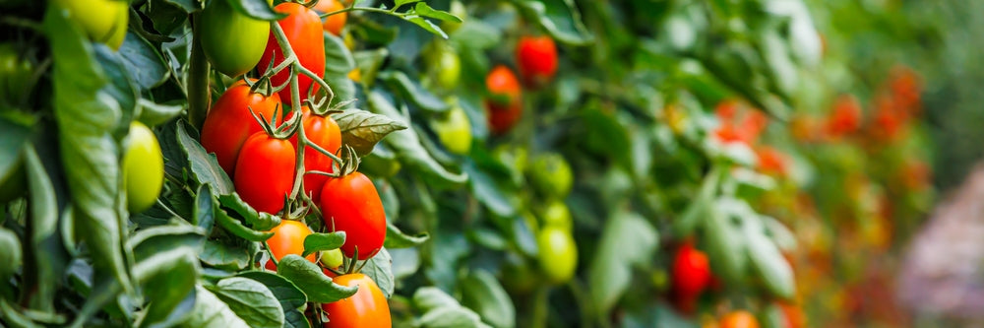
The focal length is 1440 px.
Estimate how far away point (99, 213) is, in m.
0.845
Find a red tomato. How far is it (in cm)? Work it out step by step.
Pixel: (235, 122)
Edge pixels: (214, 152), (256, 94)
Size in pixels = √((256 − 214)² + (152 − 94)²) = 72 px
Physical size ≈ 5.2 cm
Depth = focal length × physical size / size in pixels = 1440 × 5.2 / 72 = 104.0 cm
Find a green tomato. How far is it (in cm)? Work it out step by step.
Pixel: (143, 168)
Edge pixels: (142, 211), (143, 123)
Size in pixels = √((143 − 142)² + (211 − 123)²) = 88 px
Physical size ≈ 5.5 cm
Depth = focal length × physical size / size in pixels = 1440 × 5.5 / 88 = 90.0 cm
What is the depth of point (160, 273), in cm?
89.9
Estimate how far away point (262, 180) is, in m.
1.021
